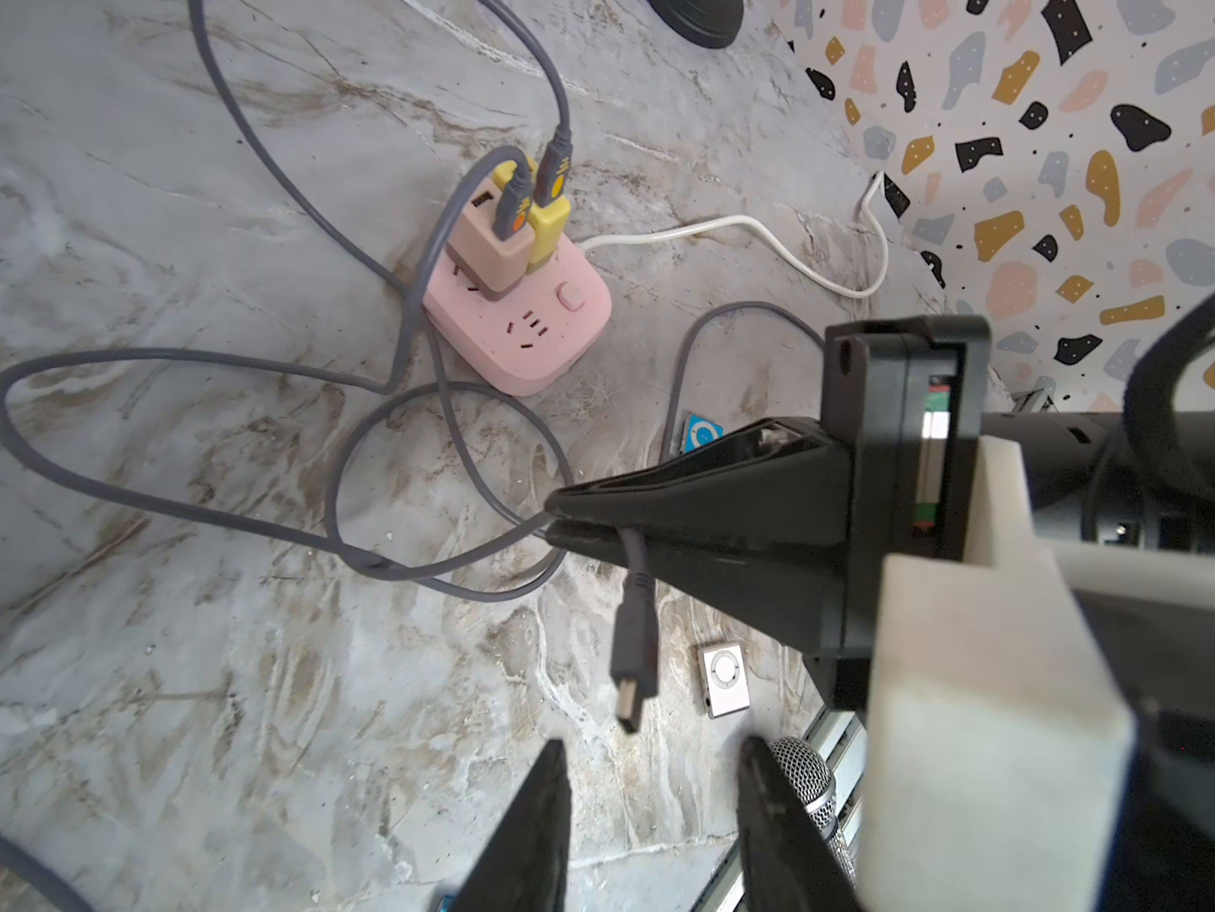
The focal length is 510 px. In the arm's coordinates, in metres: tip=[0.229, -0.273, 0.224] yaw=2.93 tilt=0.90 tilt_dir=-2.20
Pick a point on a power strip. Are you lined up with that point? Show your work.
Power strip: at (521, 315)
Going straight down, the gripper lands at: (473, 696)
Gap right in the image ~ 0.001 m
Gap up in the image ~ 0.201 m
Image right, in the arm's axes = (cos(yaw), sin(yaw)) = (cos(2.93), sin(2.93)) = (-0.978, 0.210)
Image up, in the arm's axes = (-sin(yaw), cos(yaw)) = (-0.210, -0.978)
Move = gap right * image right + gap up * image up = 0.001 * (-0.978, 0.210) + 0.201 * (-0.210, -0.978) = (-0.043, -0.196) m
New position = tip + move = (0.229, -0.273) + (-0.043, -0.196) = (0.186, -0.469) m
Length of the move = sqrt((-0.043)**2 + (-0.196)**2) = 0.201 m
Lined up (within 0.02 m)? 0.201 >= 0.02, so no
